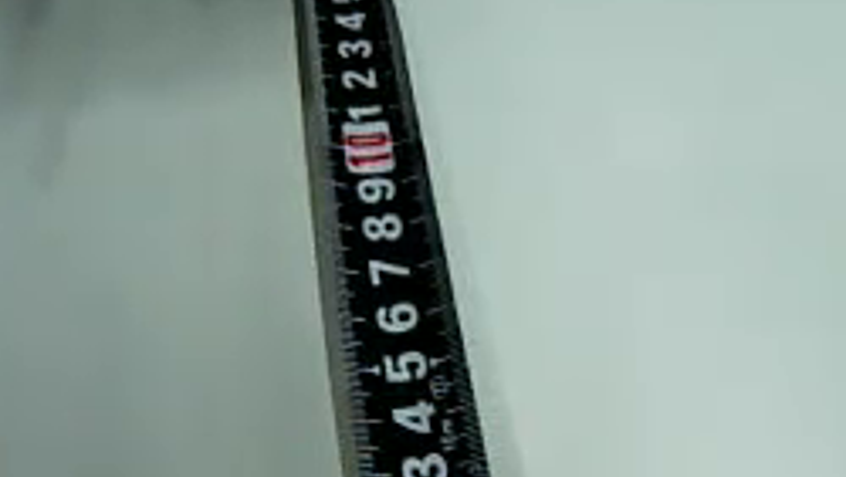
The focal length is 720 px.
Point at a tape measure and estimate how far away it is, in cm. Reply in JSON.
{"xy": [404, 400], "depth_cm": 11.8}
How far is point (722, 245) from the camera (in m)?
0.157
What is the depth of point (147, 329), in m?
0.153
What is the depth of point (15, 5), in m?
0.203
